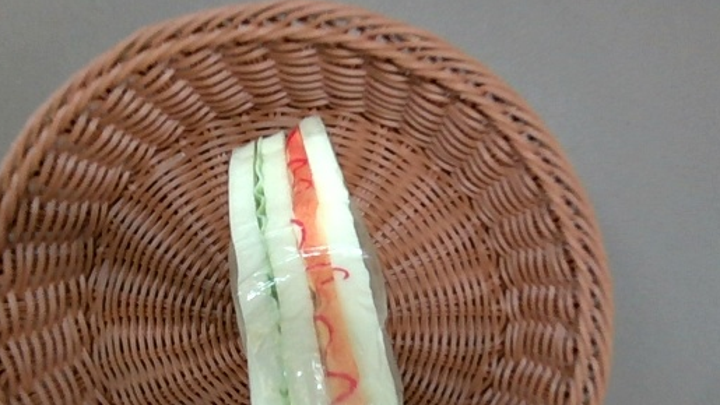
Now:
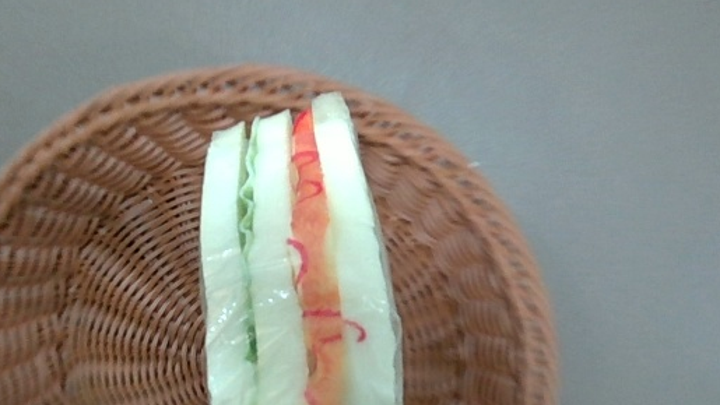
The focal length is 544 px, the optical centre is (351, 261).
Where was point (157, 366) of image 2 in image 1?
[190, 328]
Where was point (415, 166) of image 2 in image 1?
[465, 103]
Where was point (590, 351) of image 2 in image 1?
[632, 306]
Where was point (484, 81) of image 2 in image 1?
[521, 30]
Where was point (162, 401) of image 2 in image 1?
[196, 365]
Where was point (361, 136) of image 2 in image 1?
[409, 71]
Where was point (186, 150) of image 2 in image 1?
[222, 97]
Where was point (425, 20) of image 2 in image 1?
out of view
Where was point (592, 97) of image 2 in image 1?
[630, 44]
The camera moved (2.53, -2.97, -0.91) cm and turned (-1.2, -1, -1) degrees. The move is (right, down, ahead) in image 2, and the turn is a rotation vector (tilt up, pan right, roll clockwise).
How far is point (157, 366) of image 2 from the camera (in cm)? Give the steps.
Match in image 1: (190, 328)
Lens distortion: small
With the camera's turn undone = (190, 328) rotated by (1.2, 1, 1) degrees = (200, 313)
Shift in y = 313 - 366 = -53 px
Pixels from centre = 313 - 261 = 52 px
Depth = (focal length * move down - pixels from centre * move ahead) / shift = (544 * (-2.97) - 52 * (-0.91)) / (-53) = (-1615.68 - (-47.32)) / (-53) = -1568.36 / (-53) = 29.6 cm
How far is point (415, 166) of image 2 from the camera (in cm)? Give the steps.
Match in image 1: (465, 103)
Lens distortion: small
With the camera's turn undone = (465, 103) rotated by (1.2, 1, 1) degrees = (479, 92)
Shift in y = 92 - 166 = -74 px
Pixels from centre = 92 - 261 = -169 px
Depth = (focal length * move down - pixels from centre * move ahead) / shift = (544 * (-2.97) - (-169) * (-0.91)) / (-74) = (-1615.68 - 153.79) / (-74) = -1769.47 / (-74) = 23.9 cm
